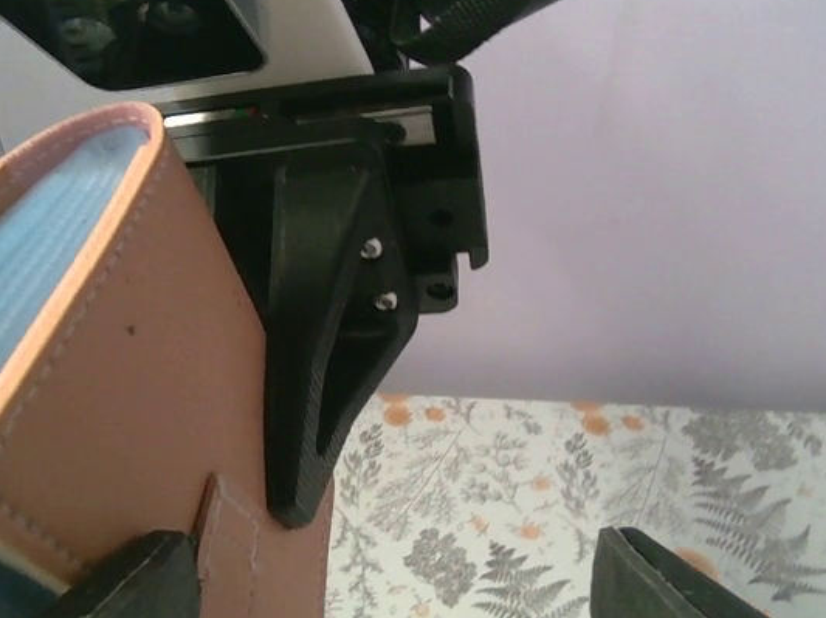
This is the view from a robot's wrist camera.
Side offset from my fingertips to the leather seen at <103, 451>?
That's 3.5 cm left.
